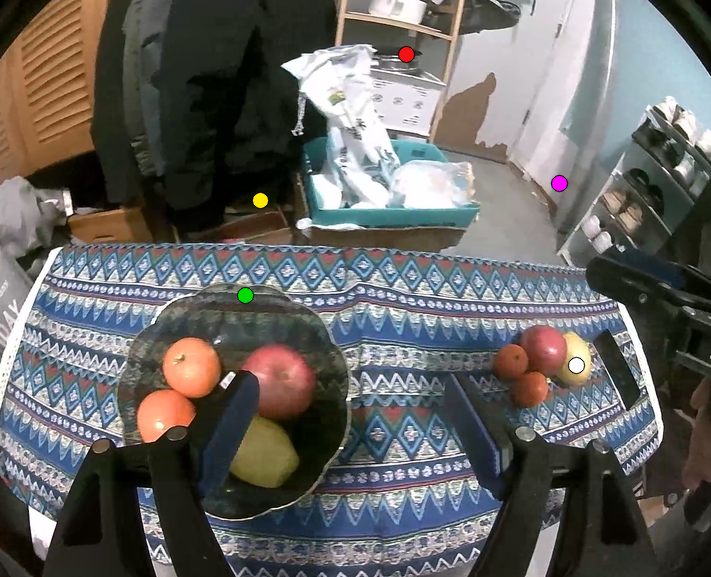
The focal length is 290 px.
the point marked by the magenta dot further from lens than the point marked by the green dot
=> Yes
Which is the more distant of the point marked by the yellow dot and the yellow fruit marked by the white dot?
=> point marked by the yellow dot
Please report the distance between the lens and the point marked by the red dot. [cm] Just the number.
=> 62.5
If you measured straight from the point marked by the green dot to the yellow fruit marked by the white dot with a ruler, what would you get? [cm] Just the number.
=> 43.7
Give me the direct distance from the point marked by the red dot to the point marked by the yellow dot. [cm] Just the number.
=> 60.4
